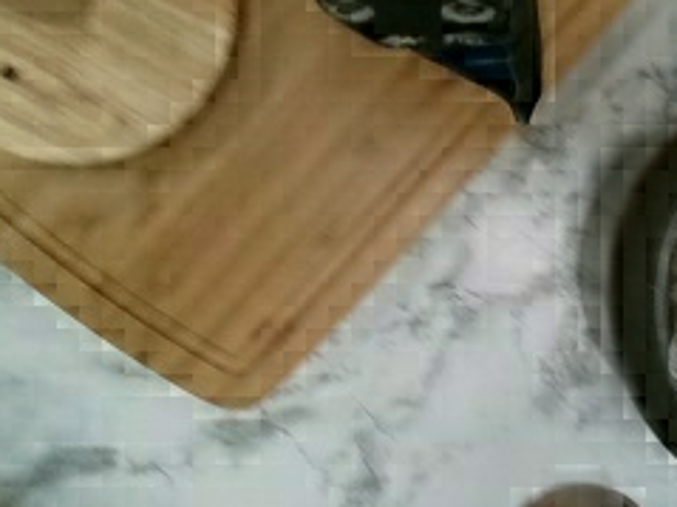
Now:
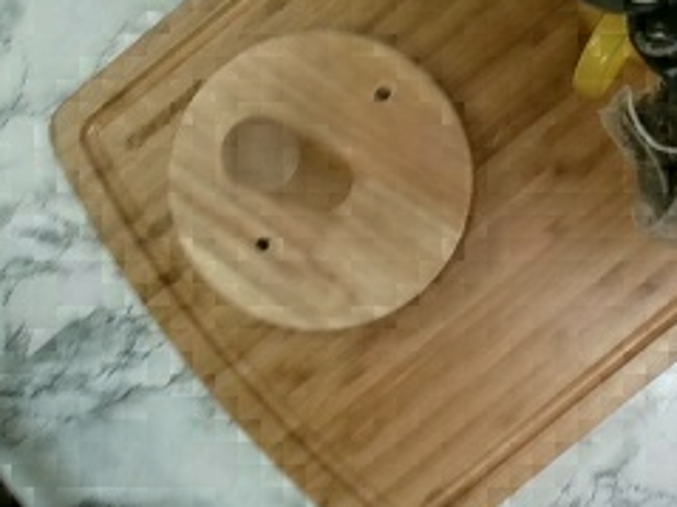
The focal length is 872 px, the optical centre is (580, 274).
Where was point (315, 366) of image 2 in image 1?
[104, 211]
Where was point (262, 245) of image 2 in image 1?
[9, 74]
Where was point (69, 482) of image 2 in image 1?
out of view
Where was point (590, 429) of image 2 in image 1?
[414, 236]
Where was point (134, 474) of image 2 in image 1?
out of view
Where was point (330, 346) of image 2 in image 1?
[115, 187]
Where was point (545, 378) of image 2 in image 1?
[357, 190]
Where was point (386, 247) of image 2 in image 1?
[151, 67]
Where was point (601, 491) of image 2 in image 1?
[440, 302]
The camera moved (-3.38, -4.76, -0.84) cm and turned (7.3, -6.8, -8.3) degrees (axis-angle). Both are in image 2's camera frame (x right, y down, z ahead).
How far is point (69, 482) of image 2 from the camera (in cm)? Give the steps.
Match in image 1: out of view, so can't triangulate
Estimated depth ≈ 44.9 cm
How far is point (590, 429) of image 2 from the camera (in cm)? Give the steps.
Match in image 1: (414, 236)
Lens distortion: small
Without the rotation = (414, 236) rotated by (-7.3, 6.8, 8.3) degrees = (518, 331)
Shift in y = 331 - 429 = -98 px
Pixels from centre = 331 - 274 = 57 px
Depth = (focal length * move down - pixels from centre * move ahead) / shift = (872 * (-4.76) - 57 * (-0.84)) / (-98) = (-4150.72 - (-47.88)) / (-98) = -4102.84 / (-98) = 41.9 cm
